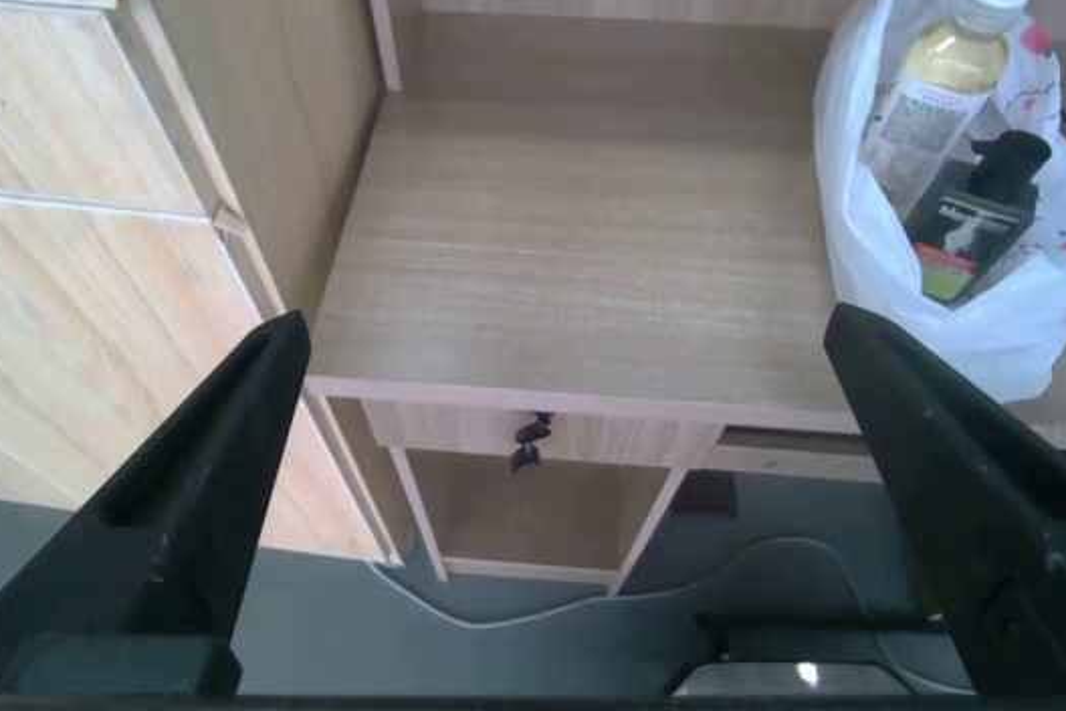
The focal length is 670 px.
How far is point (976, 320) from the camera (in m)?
0.391
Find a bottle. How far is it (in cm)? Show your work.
Position in the image: (953, 67)
Edges: (905, 63), (975, 111)
Size in the image = √((975 - 905)² + (111 - 63)²) = 85 px
Real size ≈ 6.0 cm
Depth = focal length · real size / size in the image = 670 · 6.0 / 85 = 47.3 cm
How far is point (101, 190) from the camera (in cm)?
40.9
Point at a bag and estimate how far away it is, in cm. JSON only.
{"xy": [1002, 336], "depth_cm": 40.2}
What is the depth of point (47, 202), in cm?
42.7
